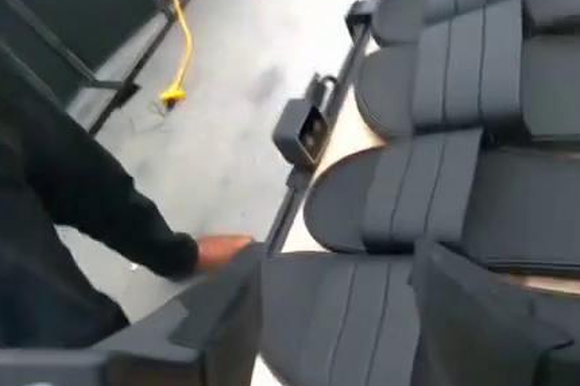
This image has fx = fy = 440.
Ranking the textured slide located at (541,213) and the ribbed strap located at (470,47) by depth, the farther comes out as the ribbed strap.
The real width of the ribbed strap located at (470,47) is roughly 77 millimetres.
